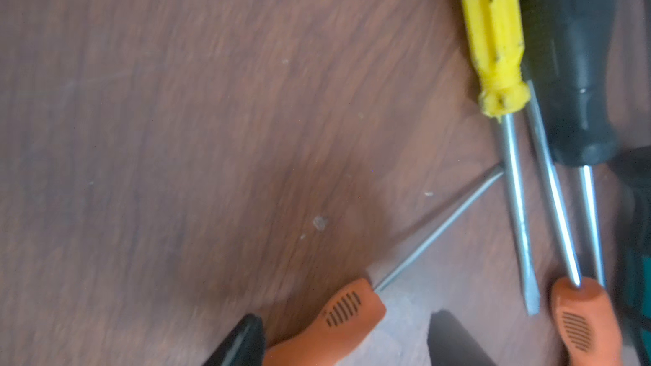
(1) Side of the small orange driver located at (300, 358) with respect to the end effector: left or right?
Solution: Aligning the TCP with the small orange driver located at (300, 358) requires a shift to the left.
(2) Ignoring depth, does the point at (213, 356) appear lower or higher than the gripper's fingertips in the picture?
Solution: In the picture, the point at (213, 356) appears lower than the gripper's fingertips.
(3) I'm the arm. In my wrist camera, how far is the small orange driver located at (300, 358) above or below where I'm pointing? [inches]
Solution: According to the wrist camera, the small orange driver located at (300, 358) sits relative to the claw's center line at 0.6 in down.
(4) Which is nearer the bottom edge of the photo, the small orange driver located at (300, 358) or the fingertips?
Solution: The small orange driver located at (300, 358) is closer to the bottom edge than the fingertips.
